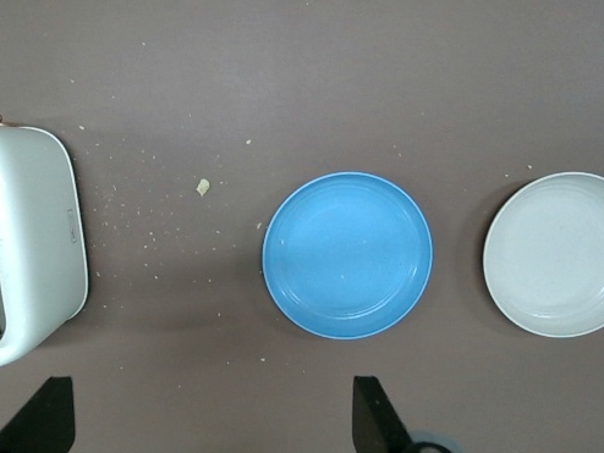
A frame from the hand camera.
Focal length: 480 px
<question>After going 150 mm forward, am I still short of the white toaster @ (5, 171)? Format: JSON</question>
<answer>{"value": true}</answer>
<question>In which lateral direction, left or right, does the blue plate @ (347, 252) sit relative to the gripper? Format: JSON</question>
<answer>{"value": "right"}</answer>
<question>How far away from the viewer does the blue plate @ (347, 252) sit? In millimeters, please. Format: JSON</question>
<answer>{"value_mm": 564}</answer>
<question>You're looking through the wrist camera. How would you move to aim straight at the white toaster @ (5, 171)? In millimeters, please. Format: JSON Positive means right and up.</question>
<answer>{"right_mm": -196, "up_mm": 72}</answer>
